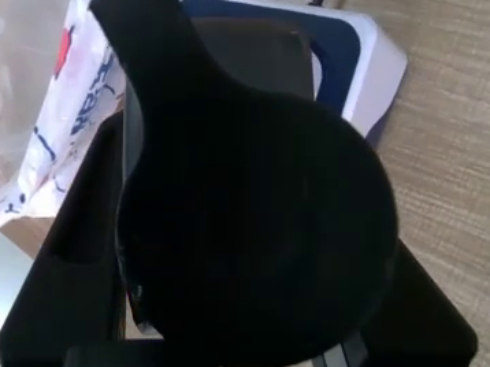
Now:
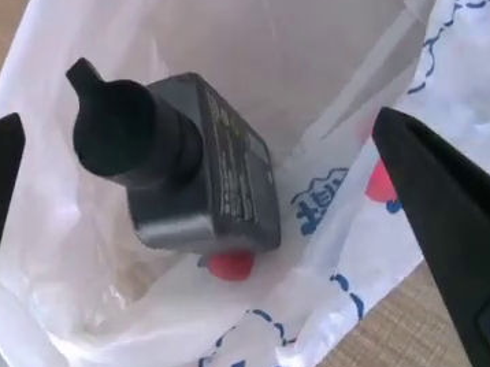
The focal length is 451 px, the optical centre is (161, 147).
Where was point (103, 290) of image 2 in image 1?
out of view
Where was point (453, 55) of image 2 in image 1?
out of view
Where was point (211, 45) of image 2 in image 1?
out of view
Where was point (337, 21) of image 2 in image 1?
out of view
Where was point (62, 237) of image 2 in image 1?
out of view
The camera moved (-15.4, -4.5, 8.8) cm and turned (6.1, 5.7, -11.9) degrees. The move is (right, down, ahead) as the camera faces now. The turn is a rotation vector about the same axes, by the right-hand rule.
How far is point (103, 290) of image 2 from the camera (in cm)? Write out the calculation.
In image 1: out of view, so can't triangulate
Estimated depth ≈ 23.2 cm
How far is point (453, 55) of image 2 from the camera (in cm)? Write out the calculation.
In image 1: out of view, so can't triangulate
Estimated depth ≈ 15.6 cm
